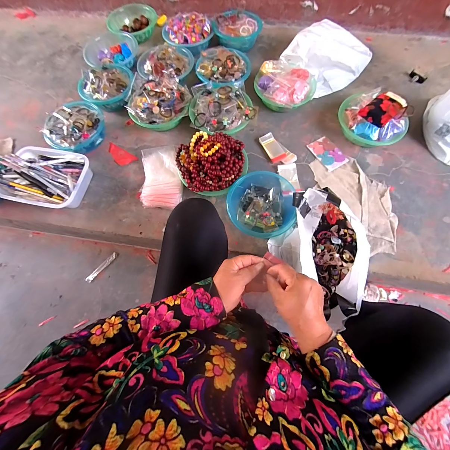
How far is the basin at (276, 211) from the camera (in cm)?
70.7
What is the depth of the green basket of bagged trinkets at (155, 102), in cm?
83.1
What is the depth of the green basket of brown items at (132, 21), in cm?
105.4
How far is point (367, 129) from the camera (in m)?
0.705
